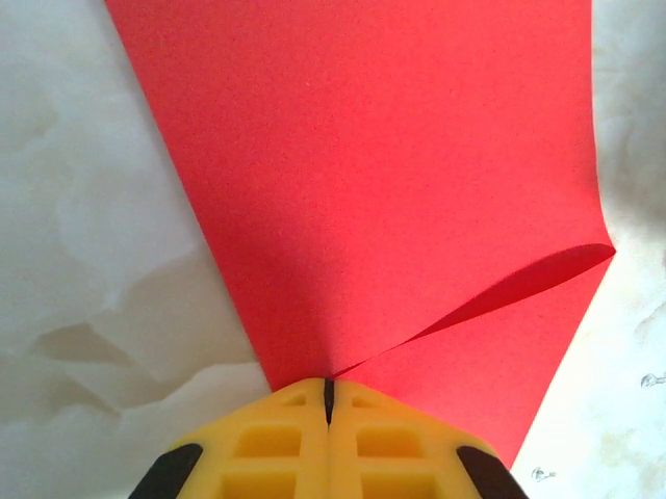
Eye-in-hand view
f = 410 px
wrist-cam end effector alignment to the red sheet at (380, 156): right 10mm / up 53mm
